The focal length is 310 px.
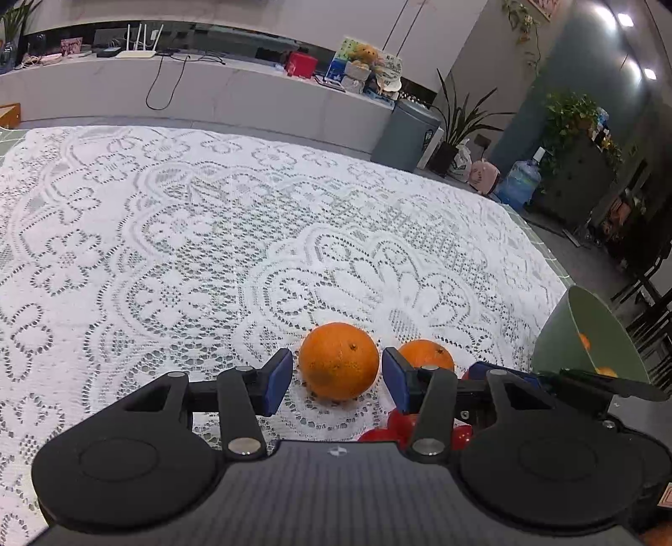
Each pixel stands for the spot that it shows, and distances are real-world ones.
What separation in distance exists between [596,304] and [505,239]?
0.759 ft

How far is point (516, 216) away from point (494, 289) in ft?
1.34

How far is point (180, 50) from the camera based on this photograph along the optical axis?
114.8 cm

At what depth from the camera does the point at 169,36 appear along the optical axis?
1.06 metres

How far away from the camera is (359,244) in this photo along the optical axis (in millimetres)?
306

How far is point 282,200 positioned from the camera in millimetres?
315

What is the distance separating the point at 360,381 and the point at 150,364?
0.12 meters

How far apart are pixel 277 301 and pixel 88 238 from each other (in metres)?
0.17

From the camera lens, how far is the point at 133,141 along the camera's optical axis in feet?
0.98

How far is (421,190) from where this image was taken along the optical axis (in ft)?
1.59

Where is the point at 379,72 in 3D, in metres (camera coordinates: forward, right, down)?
(1.518, 0.244, -1.206)

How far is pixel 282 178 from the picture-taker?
1.144 ft

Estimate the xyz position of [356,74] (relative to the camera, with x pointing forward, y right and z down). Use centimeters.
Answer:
(146.7, 10.5, -114.2)

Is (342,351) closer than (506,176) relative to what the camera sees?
Yes

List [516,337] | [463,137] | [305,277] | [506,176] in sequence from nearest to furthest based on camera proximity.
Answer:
[305,277] < [516,337] < [463,137] < [506,176]

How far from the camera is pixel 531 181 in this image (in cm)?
206.2

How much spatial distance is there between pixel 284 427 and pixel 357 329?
72 millimetres

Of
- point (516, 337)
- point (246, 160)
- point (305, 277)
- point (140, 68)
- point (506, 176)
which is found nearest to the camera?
point (305, 277)

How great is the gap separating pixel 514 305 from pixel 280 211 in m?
0.30

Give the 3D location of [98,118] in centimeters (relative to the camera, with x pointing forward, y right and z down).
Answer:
(104.9, -117.8, -80.1)

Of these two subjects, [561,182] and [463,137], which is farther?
[561,182]

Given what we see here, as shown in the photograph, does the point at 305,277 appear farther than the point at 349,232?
No

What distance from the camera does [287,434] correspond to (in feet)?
0.52
